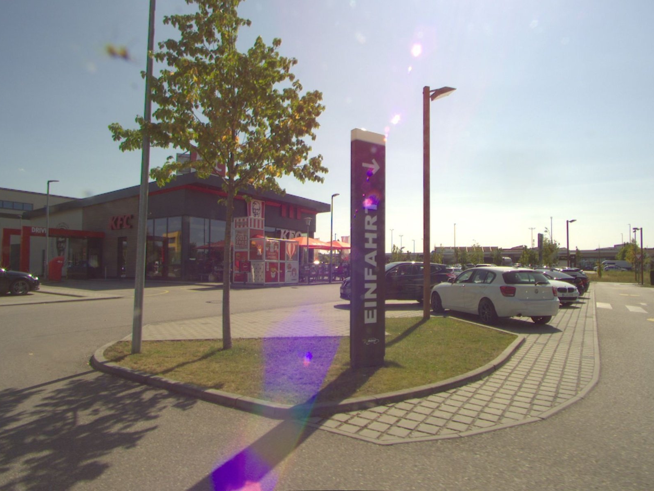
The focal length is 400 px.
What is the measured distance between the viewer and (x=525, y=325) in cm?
1007

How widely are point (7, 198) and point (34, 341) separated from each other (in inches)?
2117

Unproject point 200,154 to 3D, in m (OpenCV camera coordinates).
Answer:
(-2.05, -1.42, 6.60)

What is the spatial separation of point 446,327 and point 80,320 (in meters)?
8.68

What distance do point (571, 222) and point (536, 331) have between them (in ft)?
116

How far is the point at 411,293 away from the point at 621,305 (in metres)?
9.89

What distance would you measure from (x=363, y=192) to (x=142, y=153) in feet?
11.1

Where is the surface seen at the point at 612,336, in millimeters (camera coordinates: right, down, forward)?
(6343, 1942, 8761)

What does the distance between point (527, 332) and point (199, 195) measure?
22492 millimetres

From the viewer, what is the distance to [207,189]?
27.1 meters

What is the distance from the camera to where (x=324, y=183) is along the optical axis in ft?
23.5

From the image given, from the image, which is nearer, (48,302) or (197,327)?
(197,327)

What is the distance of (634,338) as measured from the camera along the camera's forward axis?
27.8 feet

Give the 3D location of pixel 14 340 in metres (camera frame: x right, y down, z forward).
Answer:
(-5.67, 1.66, 7.39)

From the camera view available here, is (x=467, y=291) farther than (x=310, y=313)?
No

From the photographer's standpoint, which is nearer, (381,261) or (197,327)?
(381,261)

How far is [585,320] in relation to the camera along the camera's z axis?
11.5m

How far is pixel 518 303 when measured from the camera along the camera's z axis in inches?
369

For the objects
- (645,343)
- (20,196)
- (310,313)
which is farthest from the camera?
(20,196)

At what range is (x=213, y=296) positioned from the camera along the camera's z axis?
16758mm

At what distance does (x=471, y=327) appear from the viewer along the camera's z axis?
917 centimetres

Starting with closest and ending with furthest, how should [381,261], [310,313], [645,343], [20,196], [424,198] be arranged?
[381,261] < [645,343] < [424,198] < [310,313] < [20,196]

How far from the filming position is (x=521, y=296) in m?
9.49
